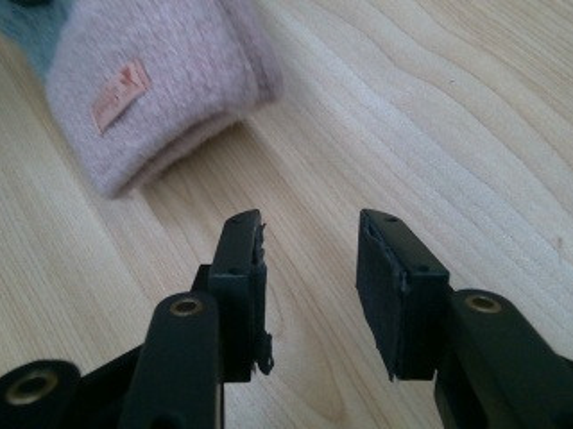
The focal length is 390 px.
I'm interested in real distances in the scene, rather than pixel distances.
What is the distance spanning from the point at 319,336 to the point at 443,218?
66 millimetres

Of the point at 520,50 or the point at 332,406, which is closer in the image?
the point at 332,406

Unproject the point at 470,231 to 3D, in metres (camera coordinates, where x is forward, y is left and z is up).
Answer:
(0.151, -0.071, -0.007)

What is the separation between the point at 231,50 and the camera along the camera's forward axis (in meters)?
0.13

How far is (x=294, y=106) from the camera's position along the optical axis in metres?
0.17

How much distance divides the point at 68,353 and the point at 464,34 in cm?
21.6

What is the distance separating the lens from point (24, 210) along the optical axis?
0.575 feet

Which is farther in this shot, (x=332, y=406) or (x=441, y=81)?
(x=441, y=81)

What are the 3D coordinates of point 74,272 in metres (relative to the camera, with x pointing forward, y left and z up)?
(0.165, 0.091, -0.025)

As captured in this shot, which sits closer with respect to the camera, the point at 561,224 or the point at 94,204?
the point at 561,224

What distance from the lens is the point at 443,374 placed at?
0.236ft

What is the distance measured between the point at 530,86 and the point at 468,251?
75 mm

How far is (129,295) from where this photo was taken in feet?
0.52

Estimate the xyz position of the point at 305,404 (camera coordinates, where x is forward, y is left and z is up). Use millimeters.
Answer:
(143, -7, -70)

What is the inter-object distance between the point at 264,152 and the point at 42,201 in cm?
10.5

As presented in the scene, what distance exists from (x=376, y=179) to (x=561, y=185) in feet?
0.23

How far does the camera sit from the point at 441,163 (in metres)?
0.16

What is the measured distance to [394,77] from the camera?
0.557ft

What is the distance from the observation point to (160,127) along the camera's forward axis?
13.7 centimetres

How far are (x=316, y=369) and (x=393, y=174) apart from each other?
0.270ft

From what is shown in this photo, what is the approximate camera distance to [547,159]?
15.4 cm
